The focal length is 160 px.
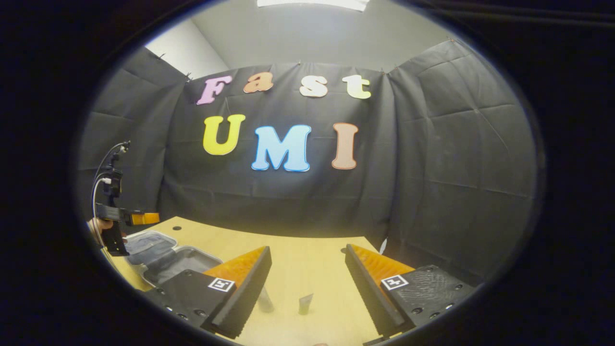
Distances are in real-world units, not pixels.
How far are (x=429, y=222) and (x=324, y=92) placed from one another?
1049 millimetres

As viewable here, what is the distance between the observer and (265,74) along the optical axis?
0.86 meters

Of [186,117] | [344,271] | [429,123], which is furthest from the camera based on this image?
[186,117]

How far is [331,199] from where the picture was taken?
85.7 centimetres

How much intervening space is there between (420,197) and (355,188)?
382mm

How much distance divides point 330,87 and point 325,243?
1.07m

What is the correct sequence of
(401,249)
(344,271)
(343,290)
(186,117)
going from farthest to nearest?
(186,117) > (401,249) > (344,271) > (343,290)

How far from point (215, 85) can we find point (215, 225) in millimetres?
1213

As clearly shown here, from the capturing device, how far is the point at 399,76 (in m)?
0.71

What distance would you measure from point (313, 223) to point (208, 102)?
4.038ft

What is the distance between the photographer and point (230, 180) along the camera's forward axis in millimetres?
842

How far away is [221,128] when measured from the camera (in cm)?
84.2

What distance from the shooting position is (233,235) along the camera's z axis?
0.66 metres

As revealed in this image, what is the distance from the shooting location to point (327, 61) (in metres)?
0.89

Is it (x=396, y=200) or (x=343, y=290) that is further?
(x=396, y=200)

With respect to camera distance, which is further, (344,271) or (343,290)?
(344,271)

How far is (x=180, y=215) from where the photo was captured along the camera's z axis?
80.6cm

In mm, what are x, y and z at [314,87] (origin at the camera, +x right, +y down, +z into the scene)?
(34, -681, 864)

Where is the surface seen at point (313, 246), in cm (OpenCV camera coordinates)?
(2.1, 36.1, 63.8)

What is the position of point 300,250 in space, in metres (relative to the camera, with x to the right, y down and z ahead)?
(-0.041, 0.360, 0.596)

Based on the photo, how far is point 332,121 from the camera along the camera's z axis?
0.86 meters

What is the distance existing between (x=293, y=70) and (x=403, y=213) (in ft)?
4.29

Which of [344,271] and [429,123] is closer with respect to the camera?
[344,271]
